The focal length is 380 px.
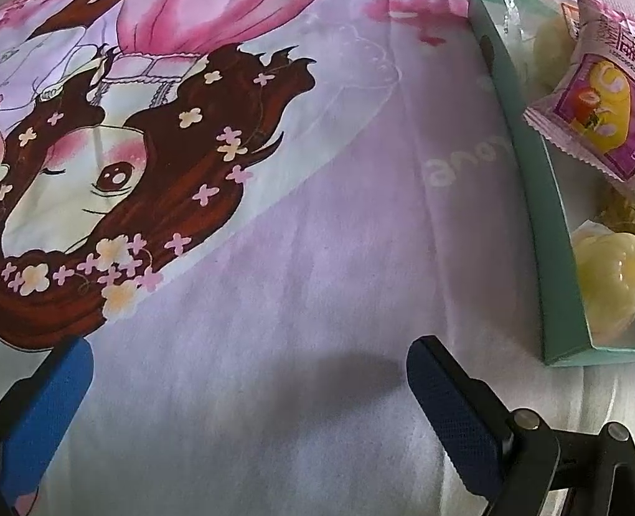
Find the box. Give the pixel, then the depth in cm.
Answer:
(528,189), 15.1 cm

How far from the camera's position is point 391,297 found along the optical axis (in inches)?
5.41

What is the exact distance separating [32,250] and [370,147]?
0.539ft

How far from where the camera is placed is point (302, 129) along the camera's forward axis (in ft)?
0.56

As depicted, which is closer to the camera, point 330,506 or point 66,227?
point 330,506

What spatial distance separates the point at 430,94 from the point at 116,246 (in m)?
0.17

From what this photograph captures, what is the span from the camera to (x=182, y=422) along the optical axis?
0.385 ft

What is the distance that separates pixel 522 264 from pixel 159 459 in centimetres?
15.6

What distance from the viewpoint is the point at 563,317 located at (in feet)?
0.38

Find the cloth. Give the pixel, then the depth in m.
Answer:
[186,175], 0.159 m

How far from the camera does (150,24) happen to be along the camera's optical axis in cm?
20.9

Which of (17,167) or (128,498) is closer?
(128,498)

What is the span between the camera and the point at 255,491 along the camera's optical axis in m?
0.11

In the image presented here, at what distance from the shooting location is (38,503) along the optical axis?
9.5 centimetres

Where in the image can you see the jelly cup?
(612,275)

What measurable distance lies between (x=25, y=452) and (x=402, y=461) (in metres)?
0.11

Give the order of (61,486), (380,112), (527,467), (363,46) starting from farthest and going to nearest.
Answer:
(363,46) → (380,112) → (61,486) → (527,467)

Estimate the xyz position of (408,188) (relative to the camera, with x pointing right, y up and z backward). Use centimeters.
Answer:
(3.9, 2.8, -15.6)

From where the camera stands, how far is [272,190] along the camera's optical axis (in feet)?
0.51

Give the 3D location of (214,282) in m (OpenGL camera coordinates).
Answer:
(-0.038, -0.010, -0.139)
